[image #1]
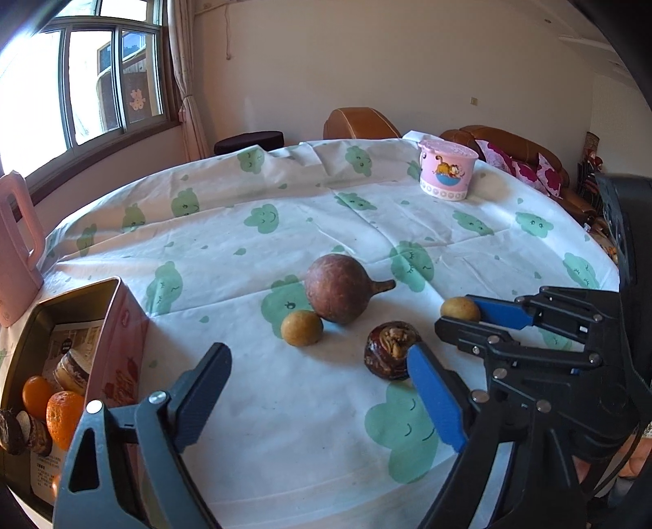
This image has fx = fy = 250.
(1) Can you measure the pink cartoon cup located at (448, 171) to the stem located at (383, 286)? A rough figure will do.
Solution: 27 centimetres
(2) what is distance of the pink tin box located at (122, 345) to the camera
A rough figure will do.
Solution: 13 centimetres
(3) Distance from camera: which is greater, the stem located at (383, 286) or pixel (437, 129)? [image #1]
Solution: pixel (437, 129)
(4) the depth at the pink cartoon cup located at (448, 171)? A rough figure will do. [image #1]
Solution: 31 centimetres
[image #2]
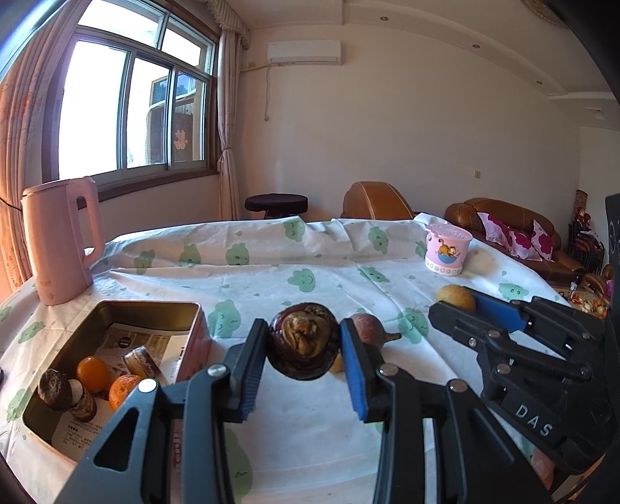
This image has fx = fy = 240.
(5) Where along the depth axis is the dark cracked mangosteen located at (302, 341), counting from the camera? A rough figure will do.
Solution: 10 centimetres
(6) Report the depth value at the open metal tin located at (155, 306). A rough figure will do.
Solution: 22 centimetres
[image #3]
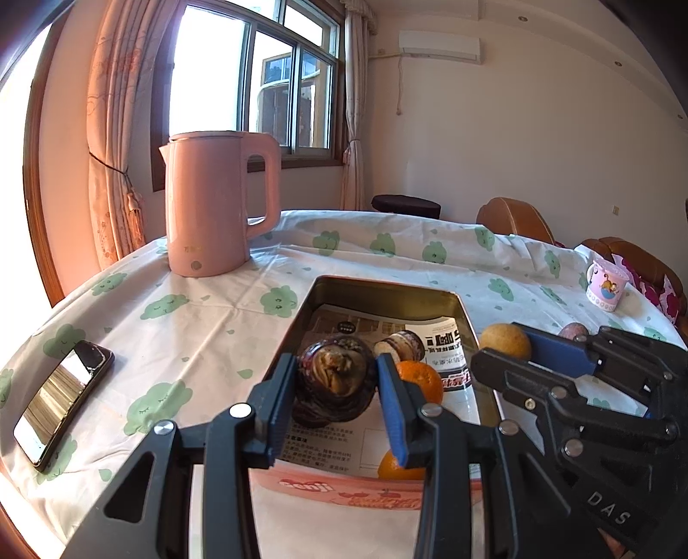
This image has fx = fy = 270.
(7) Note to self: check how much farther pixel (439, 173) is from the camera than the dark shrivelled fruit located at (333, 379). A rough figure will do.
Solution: 206 centimetres
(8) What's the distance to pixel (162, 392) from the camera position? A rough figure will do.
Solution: 17 centimetres
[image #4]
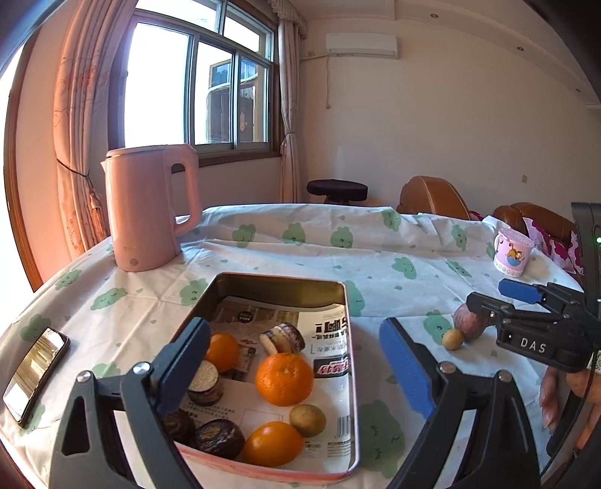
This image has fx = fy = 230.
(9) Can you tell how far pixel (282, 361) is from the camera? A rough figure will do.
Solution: 16 centimetres
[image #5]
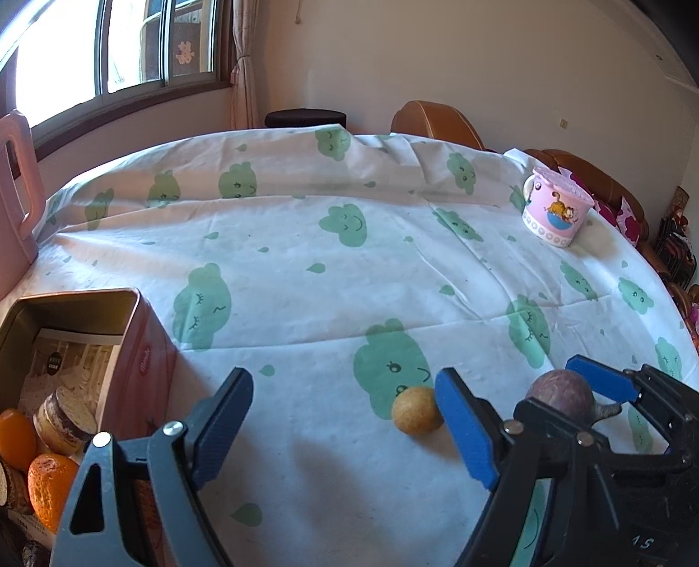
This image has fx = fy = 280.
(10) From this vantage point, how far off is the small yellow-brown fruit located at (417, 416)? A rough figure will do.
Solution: 11 centimetres
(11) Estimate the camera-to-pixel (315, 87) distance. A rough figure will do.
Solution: 187 centimetres
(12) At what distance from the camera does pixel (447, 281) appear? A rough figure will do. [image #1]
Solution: 20 centimetres
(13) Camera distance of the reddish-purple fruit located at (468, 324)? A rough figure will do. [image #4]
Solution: 19 centimetres
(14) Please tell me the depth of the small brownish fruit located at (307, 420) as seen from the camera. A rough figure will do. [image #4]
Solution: 13 centimetres
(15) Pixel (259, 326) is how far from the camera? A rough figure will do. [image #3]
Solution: 26 centimetres
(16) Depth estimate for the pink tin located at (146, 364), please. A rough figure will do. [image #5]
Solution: 10 centimetres
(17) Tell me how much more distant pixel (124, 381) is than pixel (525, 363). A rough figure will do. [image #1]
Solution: 3 centimetres
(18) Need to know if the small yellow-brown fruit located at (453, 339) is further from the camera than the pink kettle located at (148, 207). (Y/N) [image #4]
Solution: N
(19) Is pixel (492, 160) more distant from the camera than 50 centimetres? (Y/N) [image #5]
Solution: N
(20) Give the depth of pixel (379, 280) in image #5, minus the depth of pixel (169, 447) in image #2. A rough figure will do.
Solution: 15 centimetres
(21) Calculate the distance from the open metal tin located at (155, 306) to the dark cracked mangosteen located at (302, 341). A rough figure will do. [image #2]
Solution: 21 centimetres
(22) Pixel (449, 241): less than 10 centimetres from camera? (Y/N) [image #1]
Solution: N
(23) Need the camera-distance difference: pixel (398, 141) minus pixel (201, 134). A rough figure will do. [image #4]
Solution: 68 centimetres
